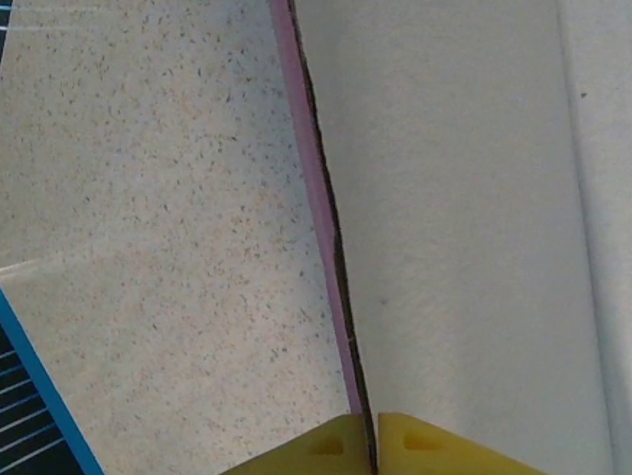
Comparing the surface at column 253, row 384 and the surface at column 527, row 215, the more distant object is the surface at column 253, row 384.
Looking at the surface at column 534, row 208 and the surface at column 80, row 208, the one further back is the surface at column 80, row 208.
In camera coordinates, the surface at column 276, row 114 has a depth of 27.5 centimeters.
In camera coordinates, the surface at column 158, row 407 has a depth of 43.5 centimeters.
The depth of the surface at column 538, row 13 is 15.8 centimeters.
